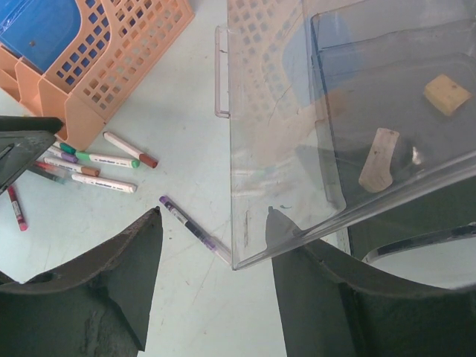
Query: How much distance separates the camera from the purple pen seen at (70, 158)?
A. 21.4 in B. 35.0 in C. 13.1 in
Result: A.
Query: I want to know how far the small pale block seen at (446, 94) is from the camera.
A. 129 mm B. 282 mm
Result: B.
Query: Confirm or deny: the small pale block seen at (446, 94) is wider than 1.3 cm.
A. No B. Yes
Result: B.
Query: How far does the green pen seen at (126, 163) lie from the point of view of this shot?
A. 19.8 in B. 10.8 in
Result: A.
